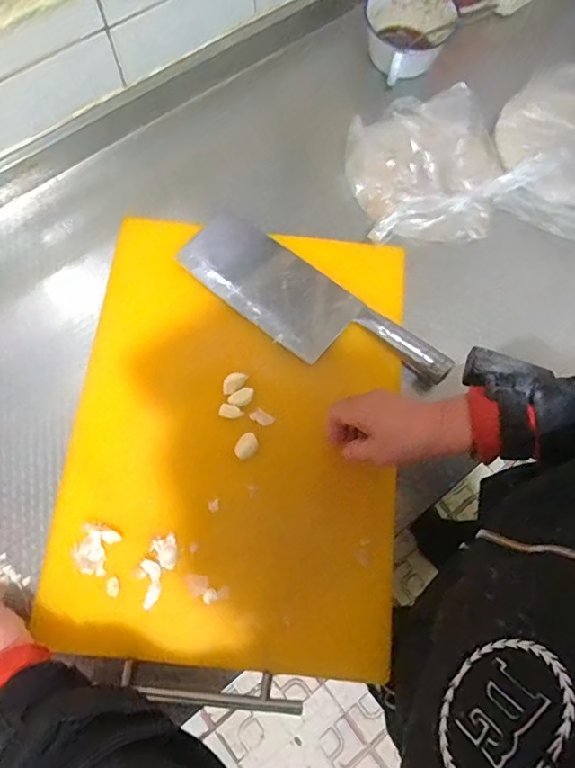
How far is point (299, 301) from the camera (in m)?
0.55
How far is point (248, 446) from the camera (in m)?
0.52
